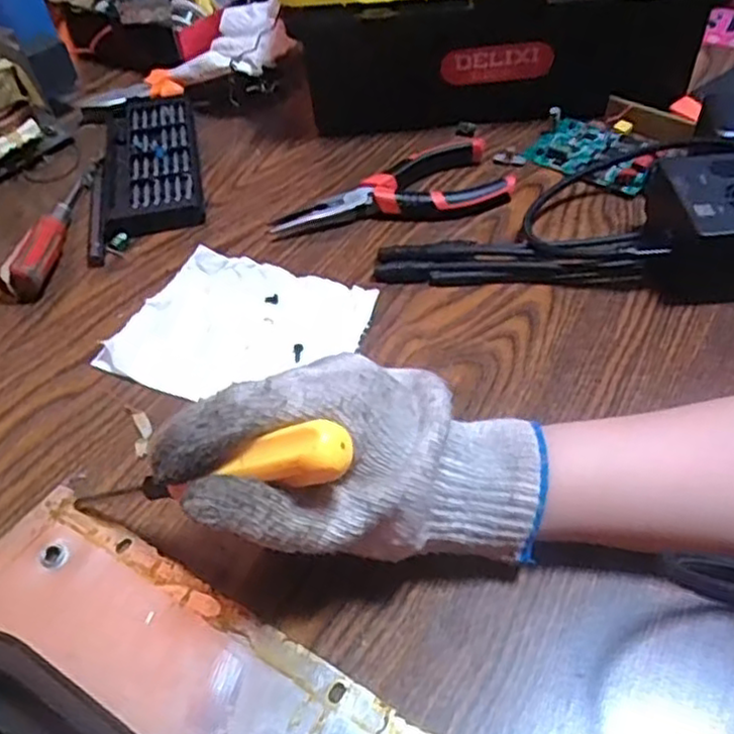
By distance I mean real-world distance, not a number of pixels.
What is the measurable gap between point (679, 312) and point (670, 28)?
214 millimetres

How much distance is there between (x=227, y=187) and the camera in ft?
1.635

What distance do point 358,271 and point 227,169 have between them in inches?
5.84

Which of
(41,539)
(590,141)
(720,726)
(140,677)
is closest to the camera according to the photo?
(720,726)

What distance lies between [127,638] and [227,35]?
0.485 m

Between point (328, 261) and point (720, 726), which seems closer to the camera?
point (720, 726)

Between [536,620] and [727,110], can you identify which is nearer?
[536,620]

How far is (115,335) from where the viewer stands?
1.319 ft

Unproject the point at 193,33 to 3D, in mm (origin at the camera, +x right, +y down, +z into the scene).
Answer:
(-142, -273, 590)

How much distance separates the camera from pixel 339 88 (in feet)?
1.667

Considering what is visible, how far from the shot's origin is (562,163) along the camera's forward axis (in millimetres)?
486

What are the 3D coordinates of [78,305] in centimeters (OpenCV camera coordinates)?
(-17.2, -3.7, 43.1)

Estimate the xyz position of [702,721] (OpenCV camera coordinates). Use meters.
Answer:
(0.121, 0.128, 0.253)

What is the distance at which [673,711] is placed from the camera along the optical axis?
0.256 meters

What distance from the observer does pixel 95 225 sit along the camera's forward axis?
46.6 cm

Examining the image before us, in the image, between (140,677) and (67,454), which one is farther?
(67,454)

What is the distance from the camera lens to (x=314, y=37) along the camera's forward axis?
47.5 centimetres

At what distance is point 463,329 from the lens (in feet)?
1.288

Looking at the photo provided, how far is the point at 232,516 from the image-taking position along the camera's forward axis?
24.1 centimetres

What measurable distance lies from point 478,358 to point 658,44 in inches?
10.90

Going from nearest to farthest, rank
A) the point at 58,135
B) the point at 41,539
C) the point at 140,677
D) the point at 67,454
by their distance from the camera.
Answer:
the point at 140,677 < the point at 41,539 < the point at 67,454 < the point at 58,135

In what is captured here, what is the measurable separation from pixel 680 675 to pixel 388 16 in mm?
409

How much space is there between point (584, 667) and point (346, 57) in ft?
1.328
